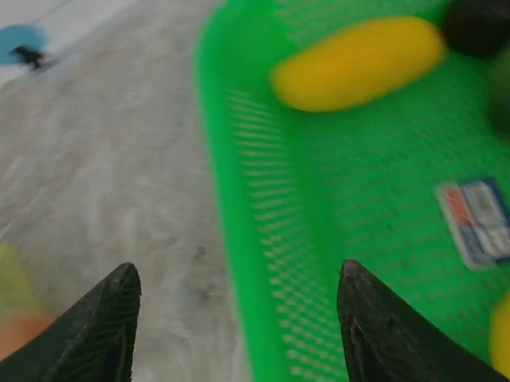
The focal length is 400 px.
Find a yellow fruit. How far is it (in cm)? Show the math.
Pixel: (374, 56)
Edge pixels: (280, 99), (437, 29)
Size in the image = √((437 - 280)² + (99 - 29)²) = 172 px
Physical size ≈ 12.1 cm
Distance from the camera = focal length · physical size / size in the image = 400 · 12.1 / 172 = 28.1 cm
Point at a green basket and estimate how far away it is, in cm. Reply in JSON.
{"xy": [324, 188], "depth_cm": 30.6}
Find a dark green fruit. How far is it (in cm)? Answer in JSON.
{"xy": [499, 2], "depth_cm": 24.6}
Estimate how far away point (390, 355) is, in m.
0.070
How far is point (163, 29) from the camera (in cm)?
46.1
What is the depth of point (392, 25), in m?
0.277
